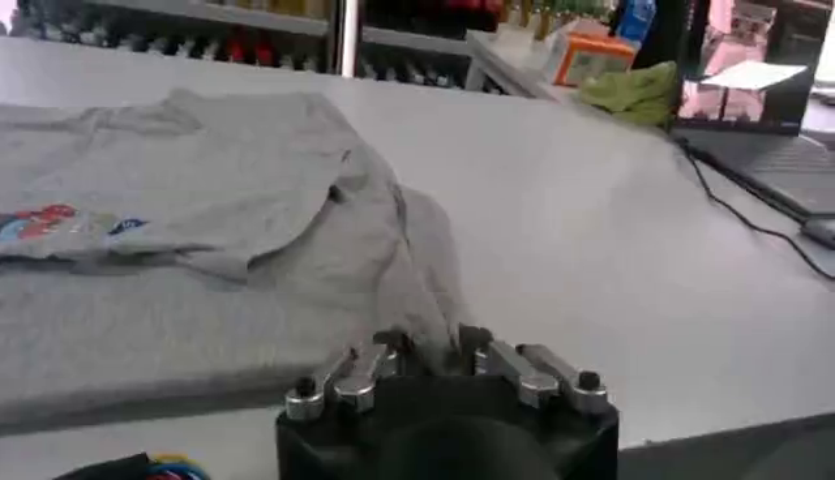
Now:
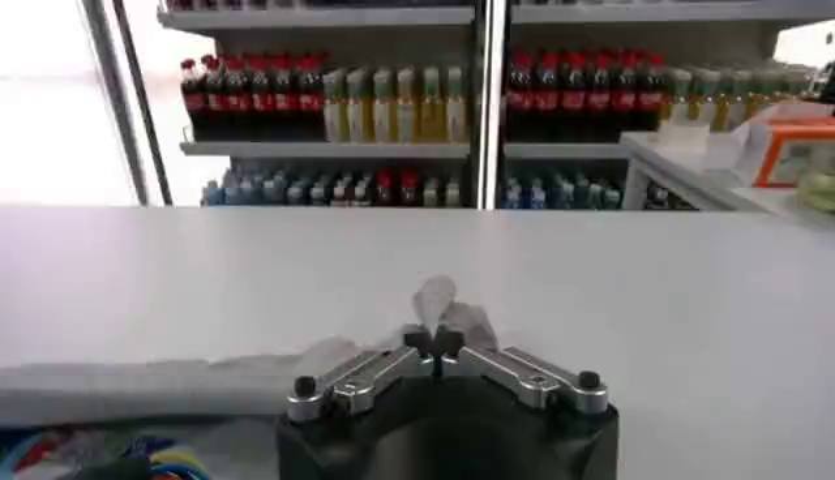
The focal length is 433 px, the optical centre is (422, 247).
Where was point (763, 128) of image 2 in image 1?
[564, 38]
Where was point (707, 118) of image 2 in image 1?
[534, 26]
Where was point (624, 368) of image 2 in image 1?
[454, 180]
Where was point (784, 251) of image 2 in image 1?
[560, 125]
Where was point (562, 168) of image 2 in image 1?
[415, 60]
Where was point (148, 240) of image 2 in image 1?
out of view
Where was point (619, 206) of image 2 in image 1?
hidden
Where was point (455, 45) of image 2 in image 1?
out of view
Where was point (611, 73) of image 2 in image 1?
out of view
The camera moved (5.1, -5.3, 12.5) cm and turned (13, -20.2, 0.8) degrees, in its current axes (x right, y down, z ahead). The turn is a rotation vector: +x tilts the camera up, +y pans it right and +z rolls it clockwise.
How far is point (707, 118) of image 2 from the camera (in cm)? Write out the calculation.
Same point in image 1: (534, 26)
Lens distortion: small
Without the rotation = (534, 26) rotated by (-13, 20.2, -0.8) degrees = (699, 112)
Parallax in x = 699 - 707 = -8 px, too small to triangulate
Depth: about 119.1 cm
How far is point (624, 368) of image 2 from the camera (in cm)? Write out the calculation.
Same point in image 1: (454, 180)
Lens distortion: small
Without the rotation = (454, 180) rotated by (-13, 20.2, -0.8) degrees = (618, 277)
Parallax in y = 277 - 368 = -91 px
Pixels from centre = 277 - 247 = 30 px
Depth = (focal length * move down - pixels from centre * move ahead) / parallax = (433 * (-5.3) - 30 * 12.5) / (-91) = (-2294.9 - 375) / (-91) = -2669.9 / (-91) = 29.3 cm
